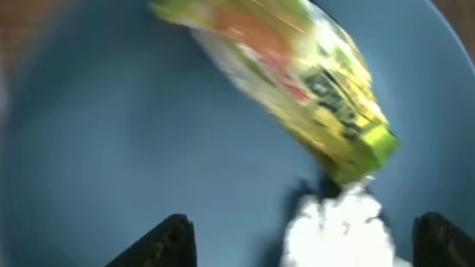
What lateral offset do the fingertips have to make up to be aligned with the wrapper at pixel (287, 55)? -> left 0.006 m
How far should the end effector advance along its axis to be level with the wrapper at pixel (287, 55)? -> 0.122 m
